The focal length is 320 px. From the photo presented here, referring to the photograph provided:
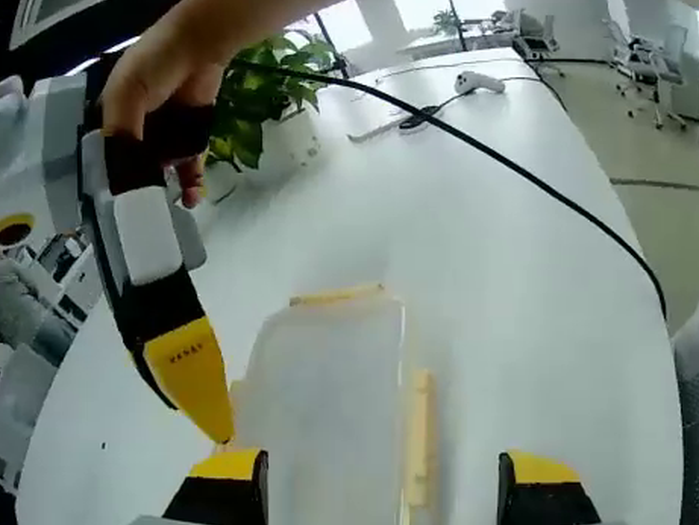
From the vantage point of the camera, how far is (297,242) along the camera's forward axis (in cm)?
42.3

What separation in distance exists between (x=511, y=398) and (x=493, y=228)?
0.171 metres

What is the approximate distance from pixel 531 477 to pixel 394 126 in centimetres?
65.8

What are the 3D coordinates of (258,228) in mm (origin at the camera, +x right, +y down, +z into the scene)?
(-151, -59, 518)

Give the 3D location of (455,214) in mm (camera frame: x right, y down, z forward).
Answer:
(110, -52, 324)

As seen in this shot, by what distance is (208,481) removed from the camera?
0.071 meters

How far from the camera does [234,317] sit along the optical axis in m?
0.364

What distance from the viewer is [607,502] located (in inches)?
3.61

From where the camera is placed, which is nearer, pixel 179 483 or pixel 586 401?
pixel 586 401

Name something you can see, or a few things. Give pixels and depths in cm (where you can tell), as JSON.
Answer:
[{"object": "white worktop", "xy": [543, 264], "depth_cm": 23.0}, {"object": "black cable", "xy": [514, 166]}, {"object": "green potted plant", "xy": [275, 90], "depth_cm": 51.0}]

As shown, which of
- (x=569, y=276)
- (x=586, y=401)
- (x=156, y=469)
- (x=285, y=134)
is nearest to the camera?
(x=586, y=401)

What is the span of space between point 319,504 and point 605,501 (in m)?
0.180

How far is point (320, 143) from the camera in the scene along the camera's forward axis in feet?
2.436

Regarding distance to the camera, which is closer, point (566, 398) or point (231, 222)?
point (566, 398)

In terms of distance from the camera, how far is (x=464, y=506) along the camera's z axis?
0.133 meters

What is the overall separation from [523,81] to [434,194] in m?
0.558

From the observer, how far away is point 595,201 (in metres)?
0.252

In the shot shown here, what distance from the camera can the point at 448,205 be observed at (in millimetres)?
342
